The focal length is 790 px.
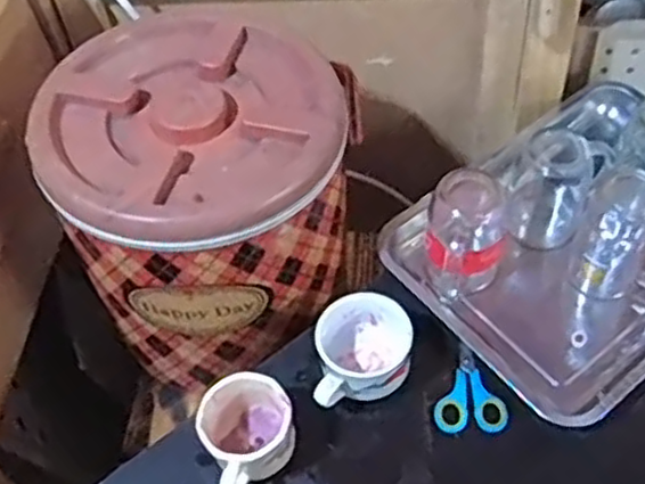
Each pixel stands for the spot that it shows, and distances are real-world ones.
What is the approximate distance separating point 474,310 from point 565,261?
12.3 centimetres

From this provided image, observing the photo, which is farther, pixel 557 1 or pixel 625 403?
pixel 557 1

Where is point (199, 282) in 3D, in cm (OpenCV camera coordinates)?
(-10.5, 3.6, 69.6)

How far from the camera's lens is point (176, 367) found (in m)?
0.826

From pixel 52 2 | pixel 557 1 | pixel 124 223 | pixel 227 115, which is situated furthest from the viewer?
pixel 52 2

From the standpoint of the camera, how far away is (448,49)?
0.924m

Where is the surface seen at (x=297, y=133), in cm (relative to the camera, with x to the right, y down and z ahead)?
(-2.0, -9.4, 69.4)

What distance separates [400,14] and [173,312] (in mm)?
426

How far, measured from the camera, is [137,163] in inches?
27.07

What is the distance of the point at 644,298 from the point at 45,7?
709 mm

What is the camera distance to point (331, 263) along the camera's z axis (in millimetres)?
790

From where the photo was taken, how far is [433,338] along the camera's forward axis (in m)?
0.774

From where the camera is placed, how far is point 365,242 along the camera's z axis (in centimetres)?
99.9

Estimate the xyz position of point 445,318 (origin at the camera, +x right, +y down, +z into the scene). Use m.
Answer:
(0.118, 0.073, 0.752)

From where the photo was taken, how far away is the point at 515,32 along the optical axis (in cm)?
88.0

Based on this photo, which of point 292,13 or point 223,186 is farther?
point 292,13

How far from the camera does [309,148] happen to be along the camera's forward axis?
68.6 centimetres

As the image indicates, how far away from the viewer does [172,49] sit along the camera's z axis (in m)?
0.753

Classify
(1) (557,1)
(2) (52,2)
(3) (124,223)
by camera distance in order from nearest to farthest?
(3) (124,223) → (1) (557,1) → (2) (52,2)

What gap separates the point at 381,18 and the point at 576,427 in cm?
50.0

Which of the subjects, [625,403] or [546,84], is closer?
[625,403]

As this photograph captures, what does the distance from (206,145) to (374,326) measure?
0.234 meters

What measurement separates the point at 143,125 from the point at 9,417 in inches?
17.11
